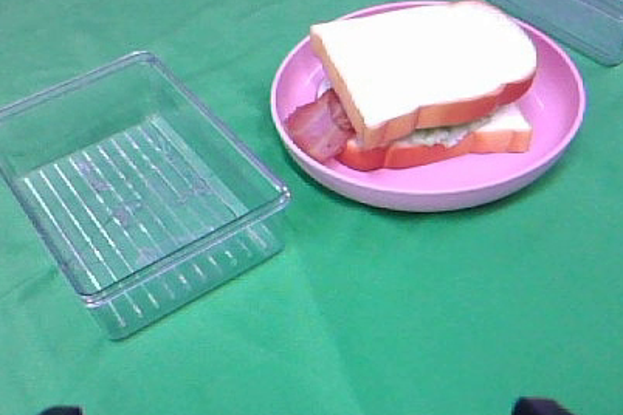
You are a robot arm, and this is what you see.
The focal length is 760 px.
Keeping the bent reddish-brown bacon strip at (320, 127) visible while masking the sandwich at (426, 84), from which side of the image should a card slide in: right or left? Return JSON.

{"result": "right"}

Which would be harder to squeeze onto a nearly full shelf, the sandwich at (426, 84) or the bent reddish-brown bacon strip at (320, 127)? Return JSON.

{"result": "the sandwich"}

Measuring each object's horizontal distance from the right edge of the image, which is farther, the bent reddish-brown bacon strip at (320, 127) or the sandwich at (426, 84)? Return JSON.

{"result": "the bent reddish-brown bacon strip"}

